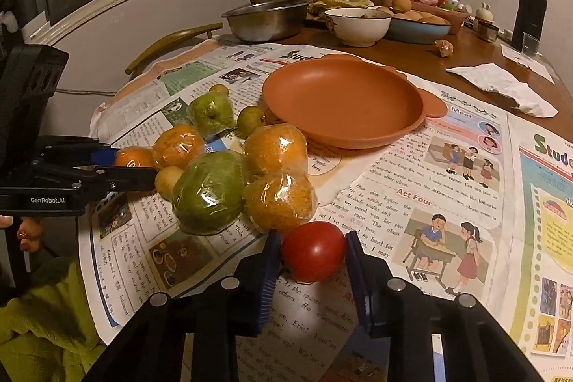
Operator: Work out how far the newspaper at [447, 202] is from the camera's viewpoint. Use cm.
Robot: Estimated at 14.7 centimeters.
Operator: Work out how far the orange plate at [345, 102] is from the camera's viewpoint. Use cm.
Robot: Estimated at 22.6 centimeters.
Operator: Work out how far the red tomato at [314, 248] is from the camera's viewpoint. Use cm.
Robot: Estimated at 10.5 centimeters.
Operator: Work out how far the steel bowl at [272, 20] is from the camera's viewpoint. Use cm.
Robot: Estimated at 36.4 centimeters.
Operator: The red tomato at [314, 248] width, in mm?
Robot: My estimate is 30 millimeters.
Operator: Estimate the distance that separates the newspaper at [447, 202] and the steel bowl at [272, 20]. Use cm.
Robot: Estimated: 40.5 centimeters.
